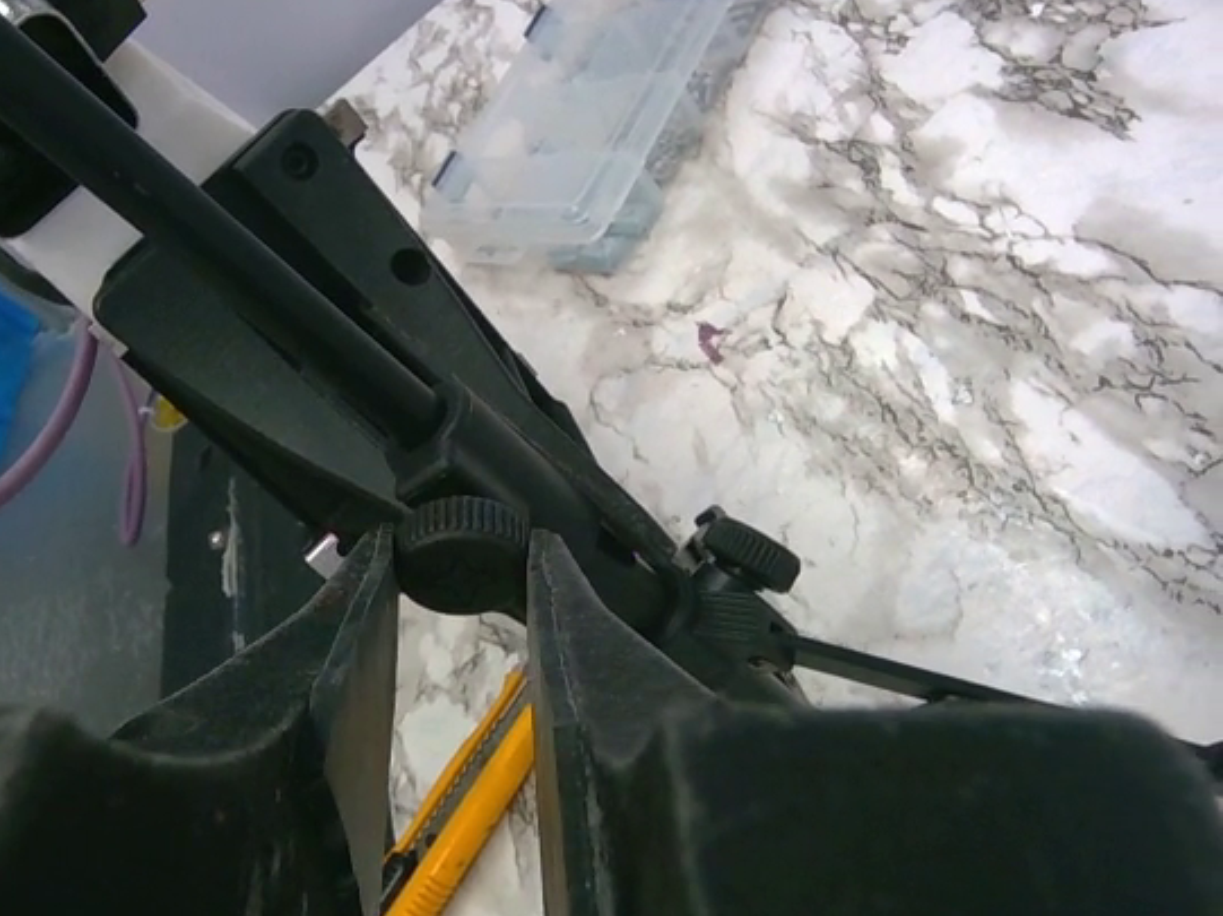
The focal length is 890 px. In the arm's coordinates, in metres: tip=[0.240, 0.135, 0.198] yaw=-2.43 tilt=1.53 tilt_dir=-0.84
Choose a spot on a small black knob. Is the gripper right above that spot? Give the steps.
Small black knob: at (462, 550)
Spot straight below the gripper: (823, 809)
Gap right in the picture ≈ 0.007 m, ignoring height (the point only appears left of the landing spot because of the viewpoint)
Gap up in the picture ≈ -0.007 m, ignoring height (the point only appears above the landing spot because of the viewpoint)
Picture right, in the arm's axes = (cos(yaw), sin(yaw)) = (cos(-2.43), sin(-2.43)) = (-0.757, -0.653)
Picture up, in the arm's axes = (-sin(yaw), cos(yaw)) = (0.653, -0.757)
Move = gap right * picture right + gap up * picture up = 0.007 * (-0.757, -0.653) + (-0.007) * (0.653, -0.757) = (-0.010, 0.001) m
New position = tip + move = (0.240, 0.135) + (-0.010, 0.001) = (0.230, 0.136) m
Distance to move = sqrt((-0.010)^2 + 0.001^2) = 0.010 m
Lined up (within 0.02 m)? 0.010 < 0.02, so yes
